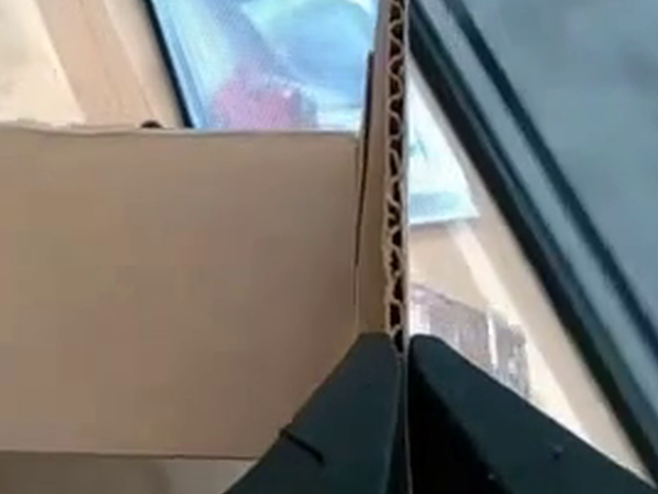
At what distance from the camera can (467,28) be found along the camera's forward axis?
2.000m

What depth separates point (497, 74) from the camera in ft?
6.469

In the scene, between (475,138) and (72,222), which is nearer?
(72,222)

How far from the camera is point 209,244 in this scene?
215mm

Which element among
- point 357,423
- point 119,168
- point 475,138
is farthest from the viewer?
point 475,138

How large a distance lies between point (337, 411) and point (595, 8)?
244.5cm

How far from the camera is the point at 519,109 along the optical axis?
1.950 meters

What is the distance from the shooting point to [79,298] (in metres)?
0.208

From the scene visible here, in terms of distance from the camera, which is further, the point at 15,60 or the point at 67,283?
the point at 15,60

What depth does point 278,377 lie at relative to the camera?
195mm

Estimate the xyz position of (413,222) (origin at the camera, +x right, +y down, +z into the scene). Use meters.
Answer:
(0.057, -0.017, 0.540)

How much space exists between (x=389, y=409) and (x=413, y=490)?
19 mm

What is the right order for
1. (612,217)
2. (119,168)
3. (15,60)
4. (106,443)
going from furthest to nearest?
(612,217) → (15,60) → (119,168) → (106,443)

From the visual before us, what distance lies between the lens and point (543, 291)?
0.576 m

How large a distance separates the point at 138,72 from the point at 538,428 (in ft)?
1.538

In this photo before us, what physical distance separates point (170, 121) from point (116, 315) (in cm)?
31.2

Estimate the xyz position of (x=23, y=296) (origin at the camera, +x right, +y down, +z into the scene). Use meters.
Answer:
(-0.080, 0.013, 0.209)

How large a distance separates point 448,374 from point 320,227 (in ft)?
0.425

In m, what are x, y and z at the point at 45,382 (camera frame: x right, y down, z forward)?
(-0.070, 0.033, 0.196)

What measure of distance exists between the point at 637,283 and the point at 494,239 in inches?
55.11

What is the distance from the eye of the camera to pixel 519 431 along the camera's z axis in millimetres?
75

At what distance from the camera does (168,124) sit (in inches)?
19.56

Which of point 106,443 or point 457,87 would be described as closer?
point 106,443
